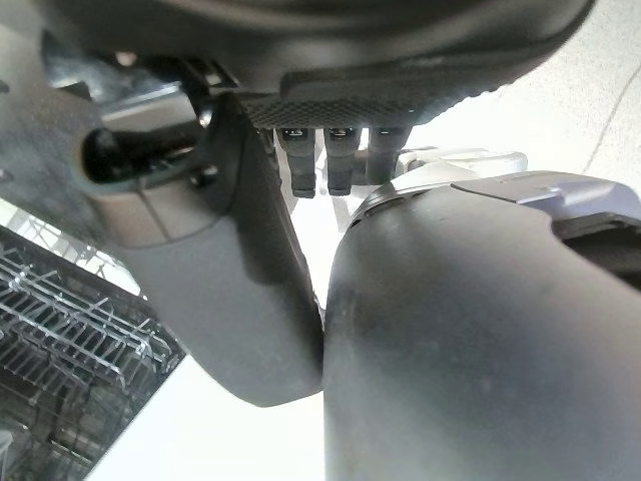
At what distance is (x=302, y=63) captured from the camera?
0.172ft

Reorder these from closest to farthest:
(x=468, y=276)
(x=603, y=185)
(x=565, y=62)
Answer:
(x=468, y=276) < (x=603, y=185) < (x=565, y=62)

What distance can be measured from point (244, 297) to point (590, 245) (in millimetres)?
80

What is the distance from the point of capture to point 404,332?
0.195 feet

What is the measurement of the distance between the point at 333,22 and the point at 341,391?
6.6cm

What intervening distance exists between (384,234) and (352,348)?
0.041 metres

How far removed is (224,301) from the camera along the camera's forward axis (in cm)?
6.4

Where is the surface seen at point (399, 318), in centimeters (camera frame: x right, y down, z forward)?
(1.6, 1.4, 6.3)

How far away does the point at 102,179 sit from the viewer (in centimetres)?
5.3

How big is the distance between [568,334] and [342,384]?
0.137ft

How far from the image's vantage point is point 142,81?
5.0 cm

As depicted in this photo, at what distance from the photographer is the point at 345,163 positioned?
5.90 inches

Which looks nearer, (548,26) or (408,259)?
(548,26)

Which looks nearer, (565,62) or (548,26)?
(548,26)

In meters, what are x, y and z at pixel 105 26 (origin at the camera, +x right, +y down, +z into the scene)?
(-0.031, -0.032, 0.043)

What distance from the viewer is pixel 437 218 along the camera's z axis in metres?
0.092

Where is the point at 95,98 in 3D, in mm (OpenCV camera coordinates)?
(-38, -26, 52)

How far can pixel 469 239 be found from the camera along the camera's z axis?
0.075m

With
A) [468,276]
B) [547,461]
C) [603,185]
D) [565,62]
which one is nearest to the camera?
[547,461]

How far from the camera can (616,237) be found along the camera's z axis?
0.230 feet

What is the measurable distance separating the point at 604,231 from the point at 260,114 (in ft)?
0.282

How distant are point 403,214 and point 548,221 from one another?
41 mm

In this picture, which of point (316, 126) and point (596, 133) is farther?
point (596, 133)
